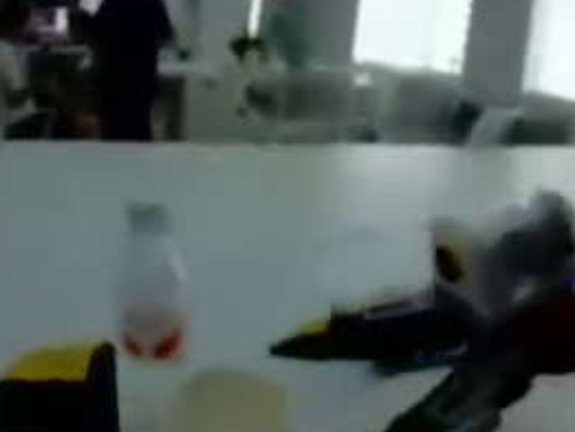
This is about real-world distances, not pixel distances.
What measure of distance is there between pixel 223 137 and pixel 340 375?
296.4cm

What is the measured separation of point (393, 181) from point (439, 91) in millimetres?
1941

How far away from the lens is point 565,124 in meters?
2.485

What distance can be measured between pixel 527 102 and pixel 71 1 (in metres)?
3.354

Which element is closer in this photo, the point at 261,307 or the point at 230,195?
the point at 261,307

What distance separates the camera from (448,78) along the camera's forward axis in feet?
11.355

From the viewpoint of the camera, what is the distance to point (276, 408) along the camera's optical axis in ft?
0.876

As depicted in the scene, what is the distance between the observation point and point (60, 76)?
3106 mm

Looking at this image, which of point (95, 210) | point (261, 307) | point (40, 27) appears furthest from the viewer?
point (40, 27)

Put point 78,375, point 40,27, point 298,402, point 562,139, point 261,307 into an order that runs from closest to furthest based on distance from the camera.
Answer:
point 78,375, point 298,402, point 261,307, point 562,139, point 40,27

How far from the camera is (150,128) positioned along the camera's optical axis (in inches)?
111.52

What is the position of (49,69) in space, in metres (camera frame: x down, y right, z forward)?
(-0.993, -1.832, 3.054)

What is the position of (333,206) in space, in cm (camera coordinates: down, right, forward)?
(-1.8, 8.4, 84.9)

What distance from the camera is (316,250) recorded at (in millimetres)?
665

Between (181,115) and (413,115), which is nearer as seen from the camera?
(413,115)

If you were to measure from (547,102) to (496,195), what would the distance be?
2.096 m

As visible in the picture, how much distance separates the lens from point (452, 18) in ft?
10.985

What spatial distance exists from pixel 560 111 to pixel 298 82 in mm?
1658

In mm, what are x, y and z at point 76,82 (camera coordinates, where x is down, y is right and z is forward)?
(-906, -1609, 3120)

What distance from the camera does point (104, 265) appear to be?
556 mm

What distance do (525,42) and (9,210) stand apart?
10.131 ft

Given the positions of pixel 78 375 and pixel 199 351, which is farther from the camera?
pixel 199 351

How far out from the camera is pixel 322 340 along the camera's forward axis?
0.307m
